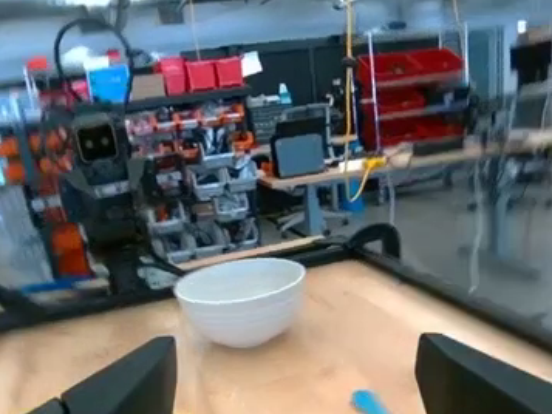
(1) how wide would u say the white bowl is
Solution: approx. 5.0 inches
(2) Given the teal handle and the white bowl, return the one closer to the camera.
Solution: the teal handle
